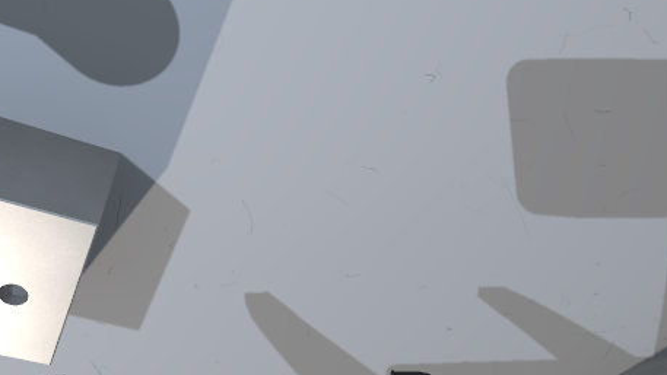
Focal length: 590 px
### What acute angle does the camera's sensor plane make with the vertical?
About 53 deg

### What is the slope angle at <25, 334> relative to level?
About 0 deg

